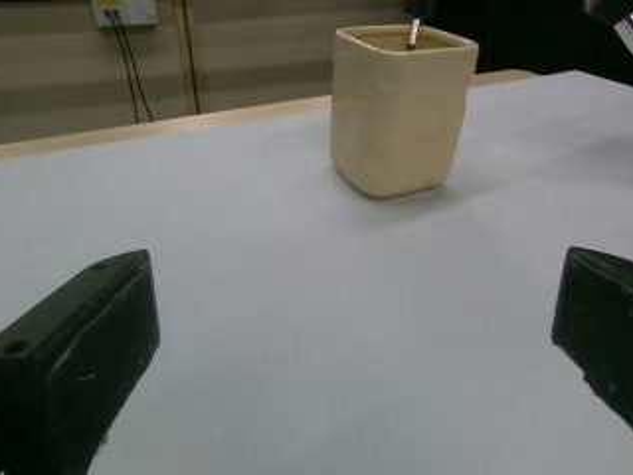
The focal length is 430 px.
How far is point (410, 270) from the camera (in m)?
0.27
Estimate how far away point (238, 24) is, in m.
1.44
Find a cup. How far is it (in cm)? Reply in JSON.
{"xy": [400, 86], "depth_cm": 27.3}
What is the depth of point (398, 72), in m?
0.27
